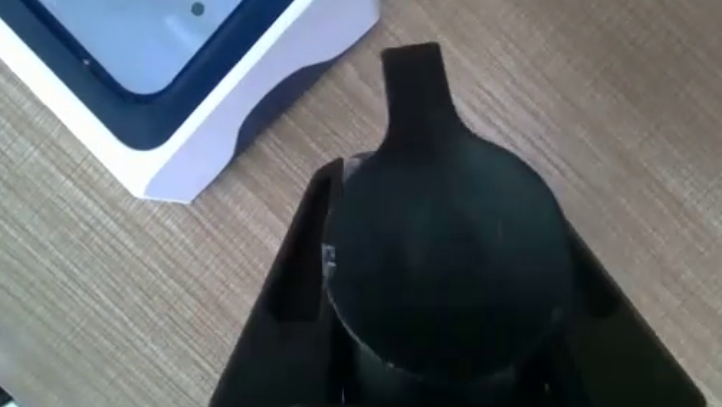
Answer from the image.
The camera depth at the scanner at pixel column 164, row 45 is 133 millimeters.
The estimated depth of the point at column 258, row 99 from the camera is 153 millimeters.
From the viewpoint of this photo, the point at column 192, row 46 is 132 millimeters away.
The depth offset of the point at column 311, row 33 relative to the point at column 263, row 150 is -52 millimeters.
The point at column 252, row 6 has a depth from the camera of 126 millimeters.
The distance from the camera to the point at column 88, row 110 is 137 millimeters.
